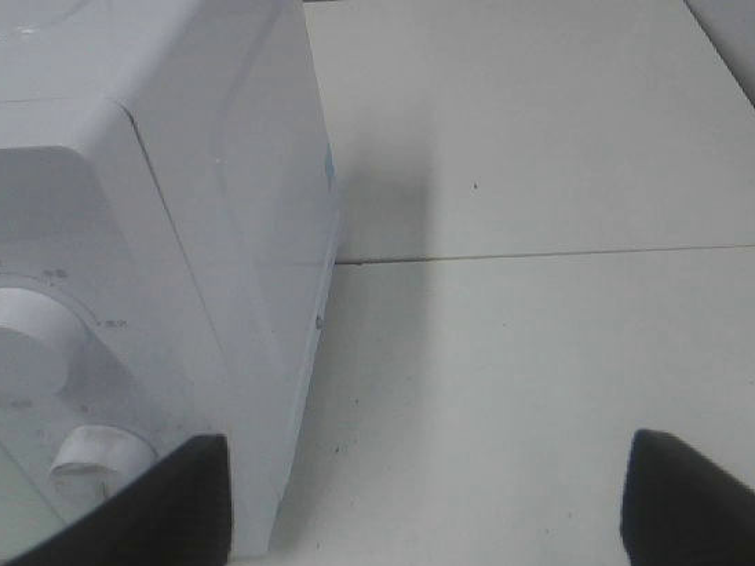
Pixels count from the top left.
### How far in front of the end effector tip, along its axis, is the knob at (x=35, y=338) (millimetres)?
I'd say 109 millimetres.

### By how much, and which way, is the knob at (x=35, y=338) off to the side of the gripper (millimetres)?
Roughly 125 millimetres to the left.

